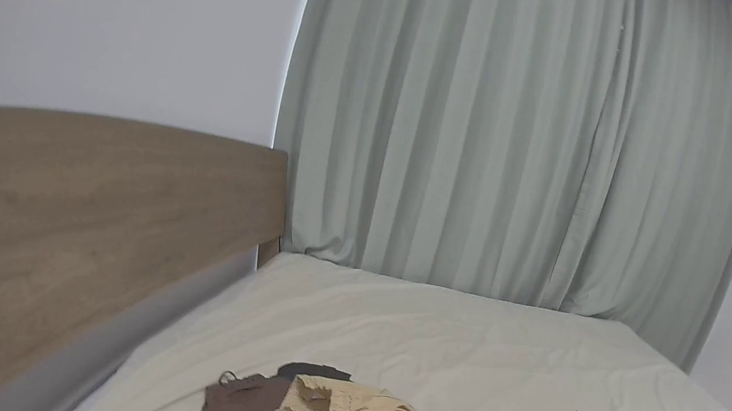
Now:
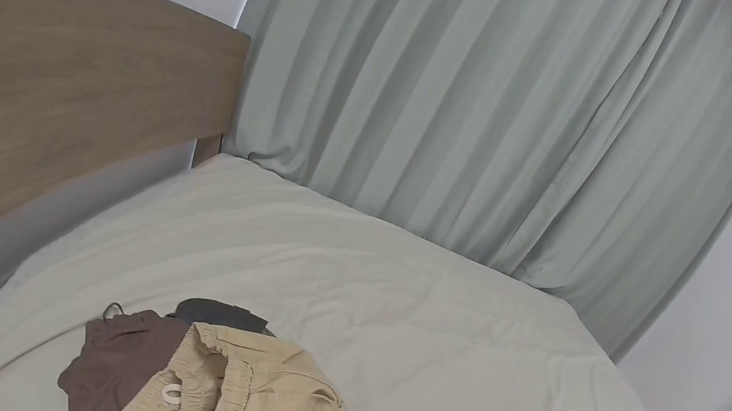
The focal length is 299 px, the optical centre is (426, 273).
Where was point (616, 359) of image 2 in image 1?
[686, 365]
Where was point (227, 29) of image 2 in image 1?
[267, 149]
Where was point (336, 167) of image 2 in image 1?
[382, 246]
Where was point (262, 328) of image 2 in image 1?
[348, 379]
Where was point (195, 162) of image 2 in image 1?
[260, 263]
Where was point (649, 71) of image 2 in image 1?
[629, 85]
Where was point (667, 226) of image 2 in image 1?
[696, 221]
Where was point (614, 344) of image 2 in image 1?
[682, 351]
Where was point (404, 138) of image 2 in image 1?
[434, 209]
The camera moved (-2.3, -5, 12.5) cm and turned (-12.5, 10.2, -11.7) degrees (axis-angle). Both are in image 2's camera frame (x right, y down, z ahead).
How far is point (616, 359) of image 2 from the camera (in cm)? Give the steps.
In image 1: (686, 365)
Lens distortion: too large to triangulate
Depth ≈ 200.9 cm
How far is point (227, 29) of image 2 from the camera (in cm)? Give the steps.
In image 1: (267, 149)
Lens distortion: too large to triangulate
Depth ≈ 67.8 cm
